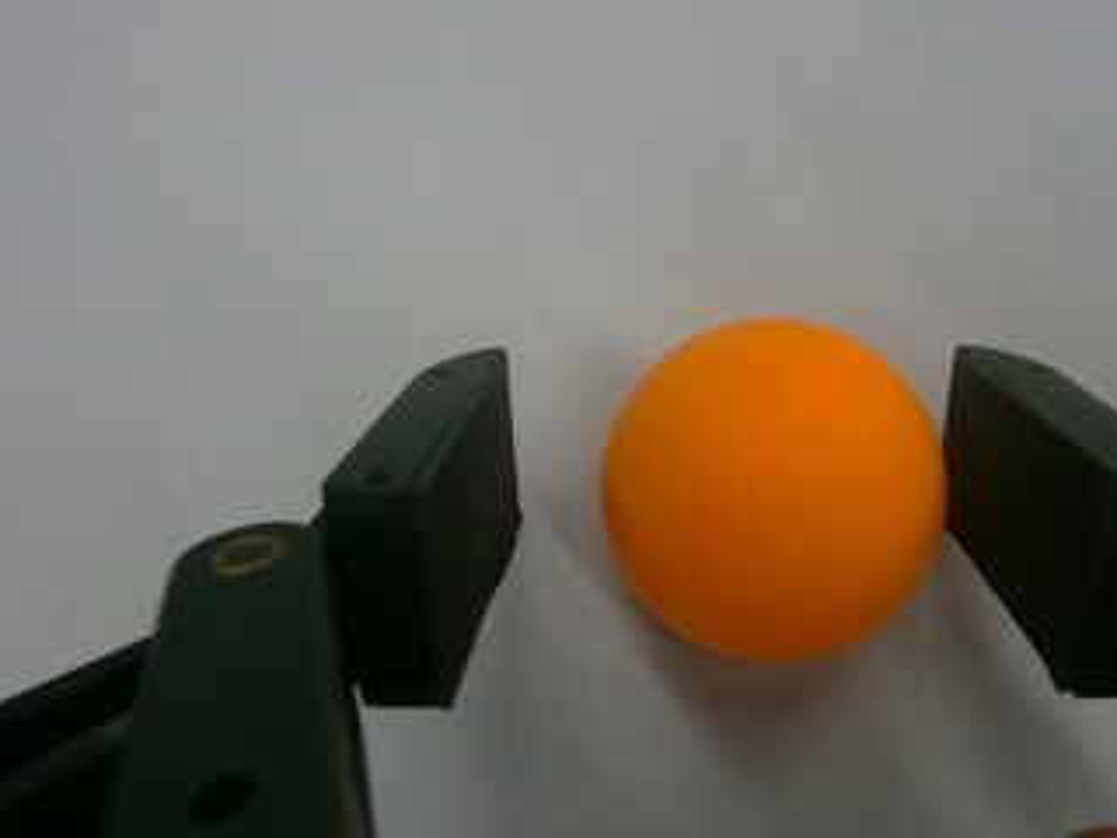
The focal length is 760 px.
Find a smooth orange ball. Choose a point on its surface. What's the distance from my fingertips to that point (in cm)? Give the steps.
Where the fingertips would meet: pixel (736, 462), depth: about 11.2 cm
Smooth orange ball: pixel (773, 494), depth: about 7.4 cm
Ahead = object depth - fingertip depth = 7.4 - 11.2 = -3.8 cm
Right of the fingertips: about 0.1 cm
Down from the fingertips: about 0.1 cm
Distance = sqrt(ahead^2 + right^2 + down^2) = sqrt((-3.8)^2 + 0.1^2 + 0.1^2) = 3.8 cm
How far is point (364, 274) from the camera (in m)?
0.125
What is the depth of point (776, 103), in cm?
12.8
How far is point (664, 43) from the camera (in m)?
0.132
